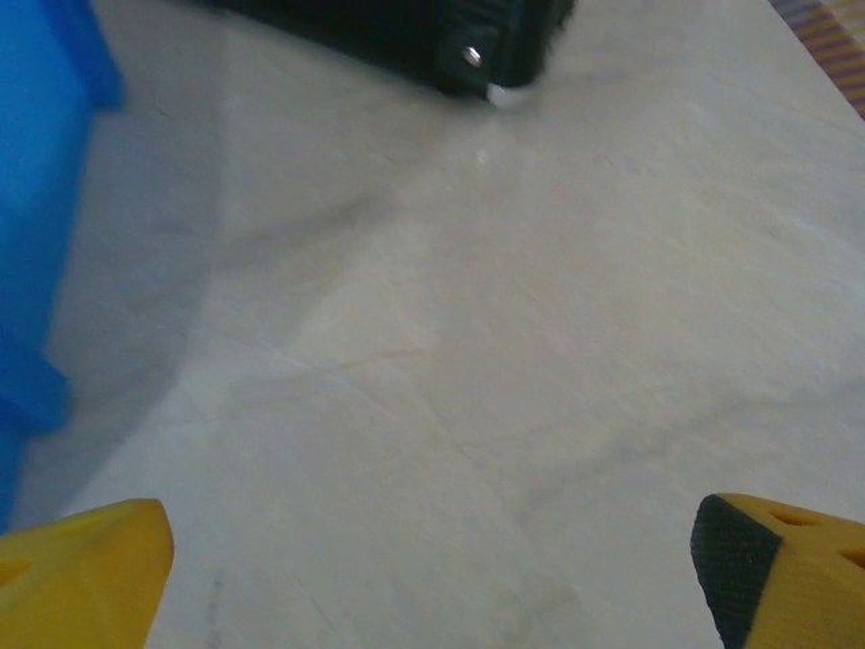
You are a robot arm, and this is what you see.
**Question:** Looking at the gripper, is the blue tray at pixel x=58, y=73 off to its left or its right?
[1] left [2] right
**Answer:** 1

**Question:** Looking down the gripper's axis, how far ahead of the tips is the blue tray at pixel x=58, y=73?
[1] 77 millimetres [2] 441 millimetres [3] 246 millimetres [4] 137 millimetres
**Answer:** 4

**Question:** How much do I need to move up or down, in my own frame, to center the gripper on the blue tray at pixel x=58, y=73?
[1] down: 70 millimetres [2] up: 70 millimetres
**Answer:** 2

